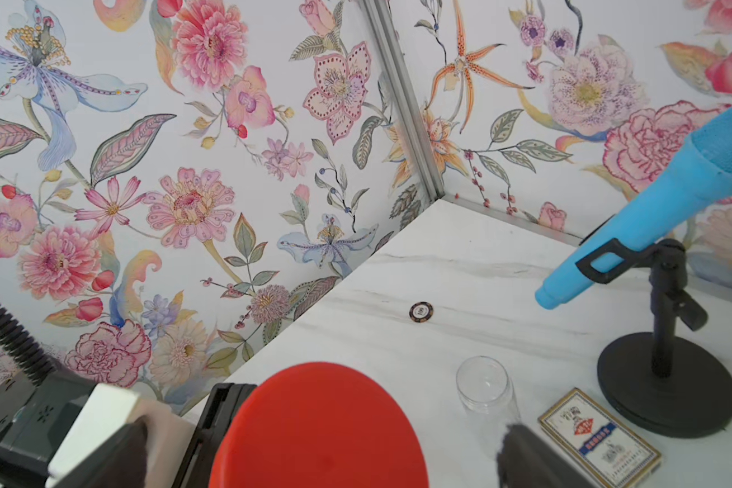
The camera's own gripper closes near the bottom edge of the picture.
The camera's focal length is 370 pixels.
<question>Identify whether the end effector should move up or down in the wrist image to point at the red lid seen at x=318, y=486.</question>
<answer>down</answer>
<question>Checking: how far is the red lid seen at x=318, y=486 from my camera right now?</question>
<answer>10.7cm</answer>
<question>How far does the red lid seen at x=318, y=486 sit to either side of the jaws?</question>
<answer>0.2cm to the left</answer>
